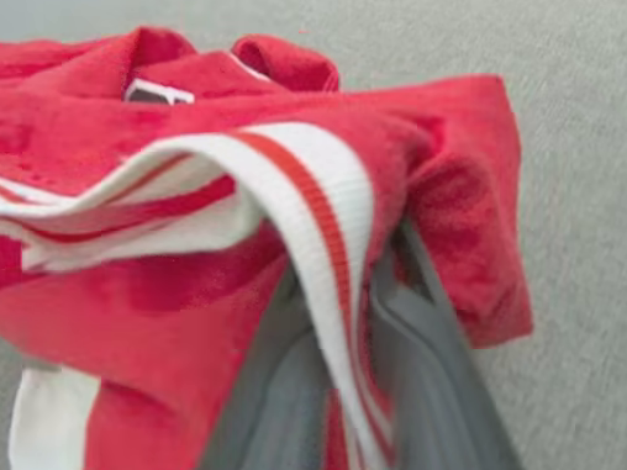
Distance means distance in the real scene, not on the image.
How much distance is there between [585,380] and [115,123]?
148 millimetres

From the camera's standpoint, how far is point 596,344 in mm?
179

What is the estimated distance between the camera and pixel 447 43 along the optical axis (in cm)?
30.0

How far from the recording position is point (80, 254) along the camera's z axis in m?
0.137

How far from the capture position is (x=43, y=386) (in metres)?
0.167

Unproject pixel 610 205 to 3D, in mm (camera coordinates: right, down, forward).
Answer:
(111, -11, 219)

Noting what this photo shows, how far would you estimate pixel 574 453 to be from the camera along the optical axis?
6.21 inches

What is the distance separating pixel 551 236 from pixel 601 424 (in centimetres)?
6.8

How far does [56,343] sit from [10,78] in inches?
5.88

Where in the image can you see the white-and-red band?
(338,251)

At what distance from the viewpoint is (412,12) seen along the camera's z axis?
1.073ft

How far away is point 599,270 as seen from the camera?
19.8 centimetres

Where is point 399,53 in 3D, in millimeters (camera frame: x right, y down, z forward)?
(44, -92, 294)

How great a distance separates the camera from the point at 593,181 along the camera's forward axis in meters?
0.227
